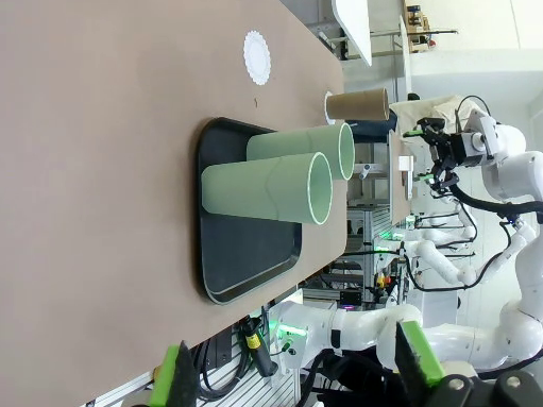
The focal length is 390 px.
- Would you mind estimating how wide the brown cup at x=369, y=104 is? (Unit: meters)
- 0.07 meters
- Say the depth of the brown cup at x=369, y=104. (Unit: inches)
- 38 inches
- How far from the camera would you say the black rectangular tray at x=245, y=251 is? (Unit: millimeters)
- 619 millimeters
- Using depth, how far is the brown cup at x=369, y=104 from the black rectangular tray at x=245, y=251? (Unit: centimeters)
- 54 centimeters
